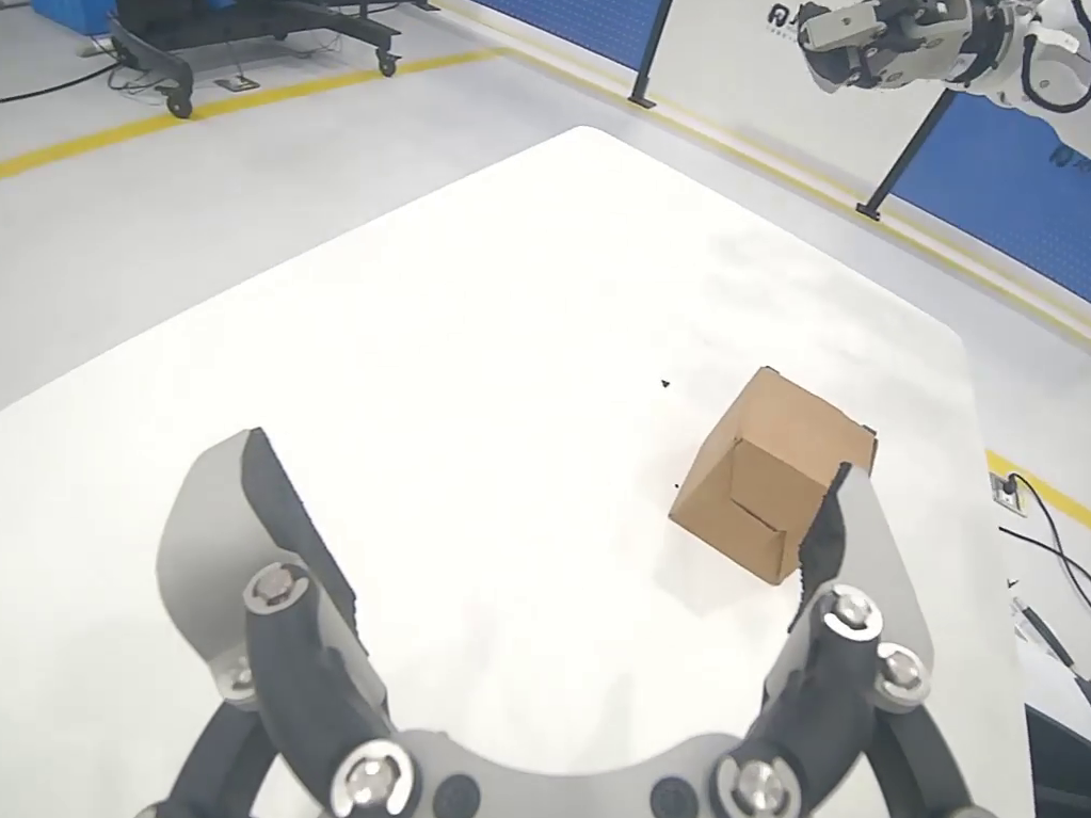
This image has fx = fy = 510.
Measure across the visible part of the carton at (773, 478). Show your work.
Physical span ~ 11.1 cm
Edge pixels: (723, 554), (824, 401)
Span in pixels = sqrt((824 - 723)**2 + (554 - 401)**2) = 183 px
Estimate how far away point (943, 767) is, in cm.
7.1
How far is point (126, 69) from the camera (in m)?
1.696
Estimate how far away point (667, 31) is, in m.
2.557
